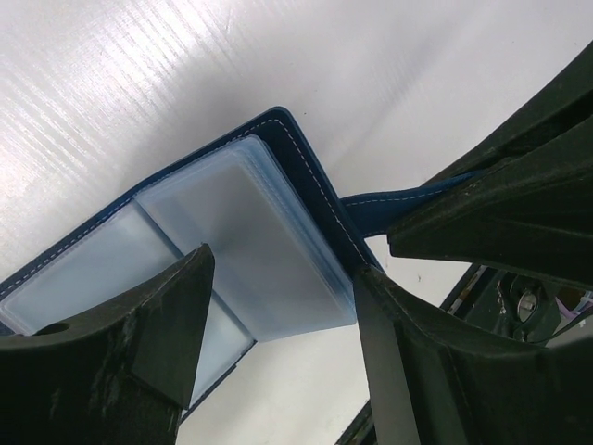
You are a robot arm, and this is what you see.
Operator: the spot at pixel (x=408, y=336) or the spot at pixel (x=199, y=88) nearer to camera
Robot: the spot at pixel (x=408, y=336)
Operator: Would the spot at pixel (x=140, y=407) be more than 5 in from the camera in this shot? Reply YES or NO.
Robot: NO
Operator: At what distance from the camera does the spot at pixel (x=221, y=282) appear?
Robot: 6.6 in
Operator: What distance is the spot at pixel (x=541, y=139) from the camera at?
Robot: 3.9 in
